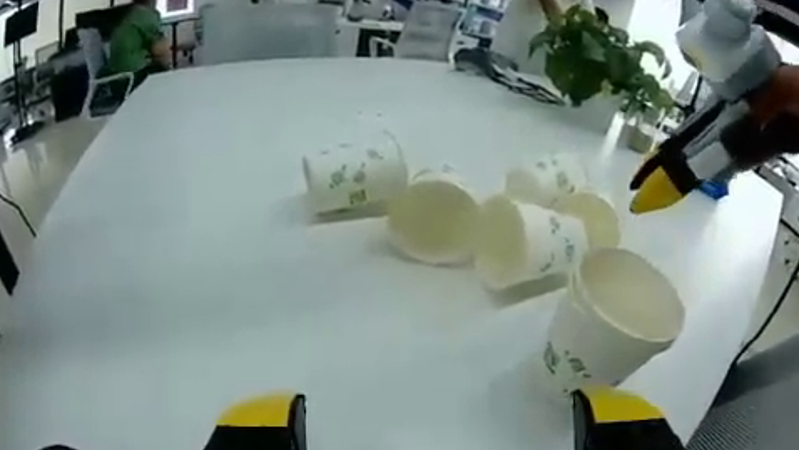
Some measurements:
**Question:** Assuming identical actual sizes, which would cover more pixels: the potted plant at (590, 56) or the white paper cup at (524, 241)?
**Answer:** the white paper cup

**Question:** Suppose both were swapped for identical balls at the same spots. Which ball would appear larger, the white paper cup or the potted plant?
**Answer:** the white paper cup

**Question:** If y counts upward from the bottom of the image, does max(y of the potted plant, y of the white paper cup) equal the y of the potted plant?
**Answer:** yes

